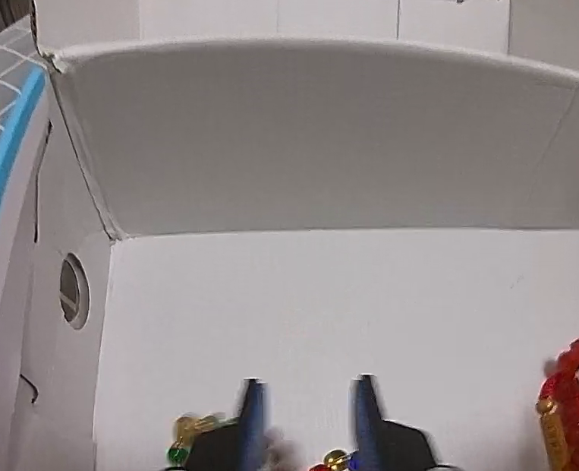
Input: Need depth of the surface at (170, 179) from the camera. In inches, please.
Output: 8.7 inches
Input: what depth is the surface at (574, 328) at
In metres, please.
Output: 0.238 metres
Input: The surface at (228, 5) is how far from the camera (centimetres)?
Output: 36.5 centimetres
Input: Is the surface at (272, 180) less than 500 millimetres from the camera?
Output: yes
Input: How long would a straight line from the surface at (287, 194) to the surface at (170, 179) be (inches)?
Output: 2.4 inches
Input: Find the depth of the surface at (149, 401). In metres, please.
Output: 0.201 metres
